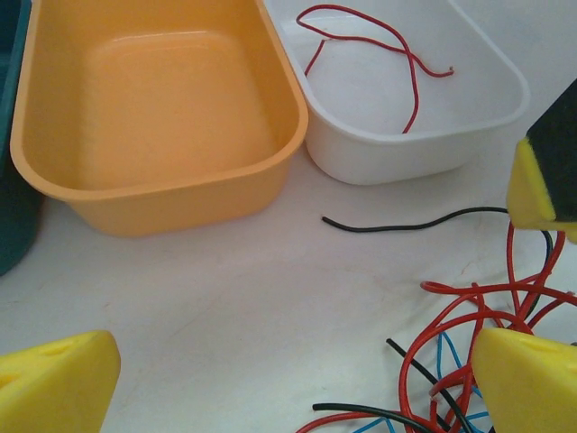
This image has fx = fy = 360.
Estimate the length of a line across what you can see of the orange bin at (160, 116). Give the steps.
Actual size ≈ 16.3 cm
Edges: (14, 118), (306, 118)
Apparent size = 306 - 14 = 292 px
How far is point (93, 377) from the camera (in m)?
0.08
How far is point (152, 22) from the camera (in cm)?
32.9
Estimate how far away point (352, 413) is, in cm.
18.6
